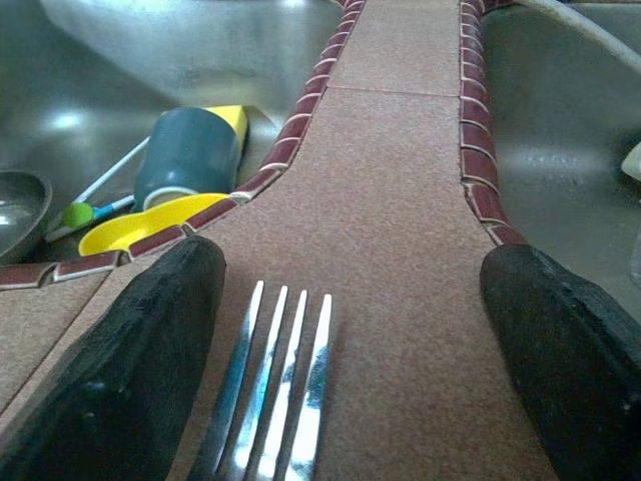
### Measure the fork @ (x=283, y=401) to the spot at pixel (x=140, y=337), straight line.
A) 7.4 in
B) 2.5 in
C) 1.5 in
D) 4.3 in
C)

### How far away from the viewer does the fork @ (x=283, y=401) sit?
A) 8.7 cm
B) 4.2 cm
A)

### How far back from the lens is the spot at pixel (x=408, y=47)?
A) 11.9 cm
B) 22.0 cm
B)

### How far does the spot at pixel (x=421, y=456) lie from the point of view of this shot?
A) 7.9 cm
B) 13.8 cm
A)

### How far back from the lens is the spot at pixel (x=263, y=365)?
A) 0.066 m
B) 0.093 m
B)

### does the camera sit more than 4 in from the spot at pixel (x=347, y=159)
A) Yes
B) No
A)

